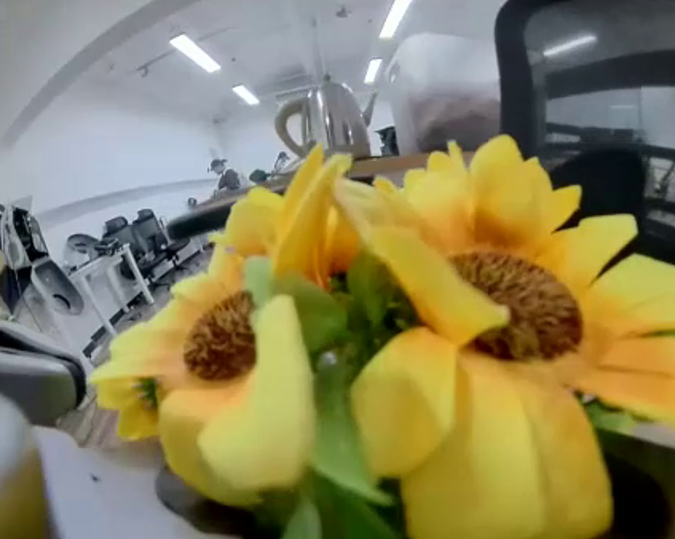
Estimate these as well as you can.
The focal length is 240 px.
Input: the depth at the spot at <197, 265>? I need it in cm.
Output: 389.2 cm
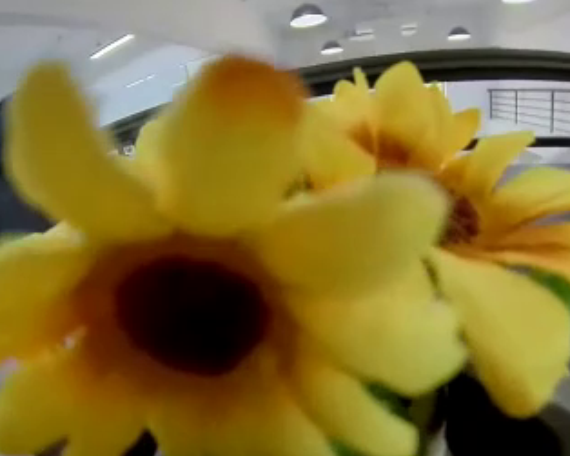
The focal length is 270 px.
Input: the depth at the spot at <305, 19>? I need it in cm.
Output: 325.5 cm
